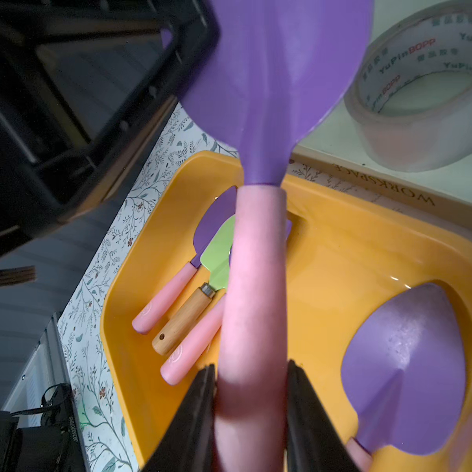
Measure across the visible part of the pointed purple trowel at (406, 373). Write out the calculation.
Actual size ≈ 8.0 cm
Opposite edges: (343, 389), (465, 360)
Apparent size = √((465 − 343)² + (389 − 360)²) = 125 px
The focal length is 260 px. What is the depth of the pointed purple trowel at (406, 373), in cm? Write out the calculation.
Distance = focal length × actual size / apparent size = 260 × 8.0 / 125 = 16.6 cm
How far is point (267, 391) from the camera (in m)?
0.08
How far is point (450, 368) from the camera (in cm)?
16.0
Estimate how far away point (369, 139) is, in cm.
19.5
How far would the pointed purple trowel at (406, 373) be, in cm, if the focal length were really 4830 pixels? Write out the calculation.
Distance = focal length × actual size / apparent size = 4830 × 8.0 / 125 = 309.1 cm
